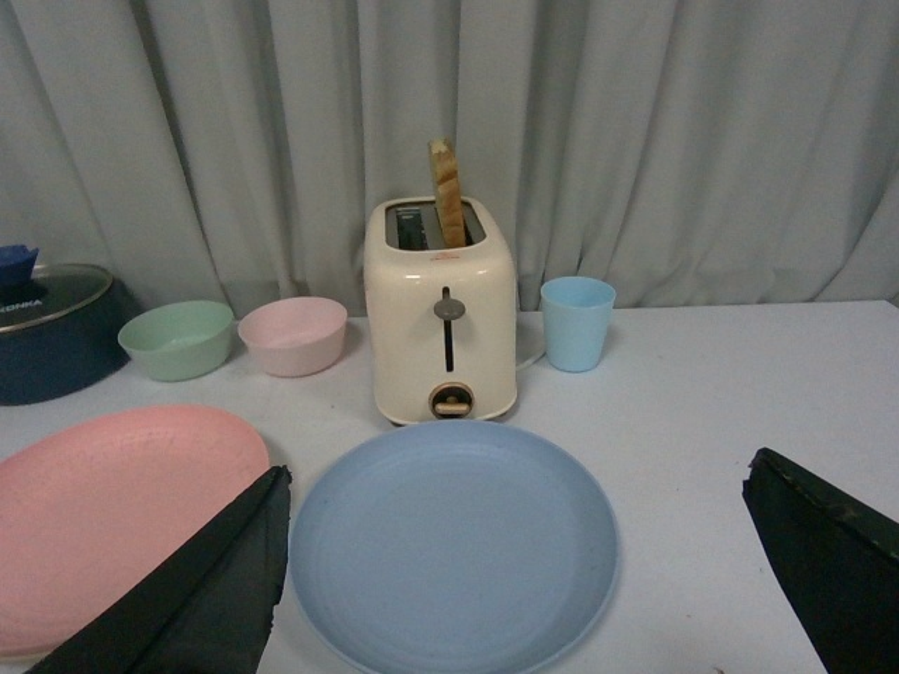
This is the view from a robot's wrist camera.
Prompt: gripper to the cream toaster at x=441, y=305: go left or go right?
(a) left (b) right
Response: a

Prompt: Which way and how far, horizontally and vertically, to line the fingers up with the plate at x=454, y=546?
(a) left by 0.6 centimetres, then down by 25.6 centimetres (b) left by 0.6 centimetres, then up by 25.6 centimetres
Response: a

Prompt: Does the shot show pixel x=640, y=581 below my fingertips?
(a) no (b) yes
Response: b

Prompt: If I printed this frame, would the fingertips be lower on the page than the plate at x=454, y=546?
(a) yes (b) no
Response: b

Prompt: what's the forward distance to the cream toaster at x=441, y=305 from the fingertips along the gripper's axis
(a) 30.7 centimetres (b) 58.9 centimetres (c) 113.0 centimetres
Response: a

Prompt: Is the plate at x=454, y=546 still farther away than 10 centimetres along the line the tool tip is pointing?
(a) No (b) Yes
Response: b

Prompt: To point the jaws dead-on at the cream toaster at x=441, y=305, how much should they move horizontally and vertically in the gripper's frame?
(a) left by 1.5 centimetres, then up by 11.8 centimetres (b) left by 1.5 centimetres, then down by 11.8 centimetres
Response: b

